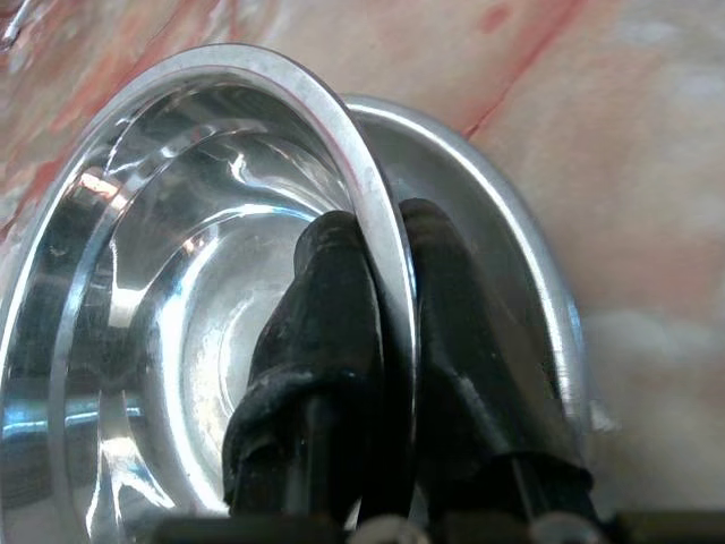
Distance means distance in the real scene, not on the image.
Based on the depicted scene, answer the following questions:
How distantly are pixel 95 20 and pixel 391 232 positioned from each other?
476 millimetres

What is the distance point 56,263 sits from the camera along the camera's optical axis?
5.96 inches

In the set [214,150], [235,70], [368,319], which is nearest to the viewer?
[368,319]

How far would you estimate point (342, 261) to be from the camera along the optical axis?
6.5 cm

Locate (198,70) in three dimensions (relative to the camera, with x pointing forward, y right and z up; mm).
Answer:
(106, -38, 45)

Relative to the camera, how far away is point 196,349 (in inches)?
5.97

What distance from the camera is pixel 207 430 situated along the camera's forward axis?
0.472 ft

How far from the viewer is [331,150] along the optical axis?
0.250 ft

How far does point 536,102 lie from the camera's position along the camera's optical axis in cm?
13.1

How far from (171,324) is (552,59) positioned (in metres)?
0.147

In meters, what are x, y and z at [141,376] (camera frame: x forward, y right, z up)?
(0.156, -0.076, -0.038)

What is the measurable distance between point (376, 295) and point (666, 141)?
0.300ft

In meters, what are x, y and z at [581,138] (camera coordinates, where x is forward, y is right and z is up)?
(0.121, 0.058, 0.034)

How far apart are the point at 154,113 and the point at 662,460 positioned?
14.7cm

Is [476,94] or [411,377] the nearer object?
[411,377]

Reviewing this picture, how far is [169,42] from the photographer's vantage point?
11.68 inches

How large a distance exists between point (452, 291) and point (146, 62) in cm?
31.9

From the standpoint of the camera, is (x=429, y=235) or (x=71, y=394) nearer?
(x=429, y=235)

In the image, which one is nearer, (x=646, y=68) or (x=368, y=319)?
(x=368, y=319)

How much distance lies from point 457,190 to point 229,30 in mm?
200

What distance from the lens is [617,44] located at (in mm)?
126

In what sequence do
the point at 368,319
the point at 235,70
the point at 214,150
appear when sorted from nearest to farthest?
1. the point at 368,319
2. the point at 235,70
3. the point at 214,150

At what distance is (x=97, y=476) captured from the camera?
14.8 cm
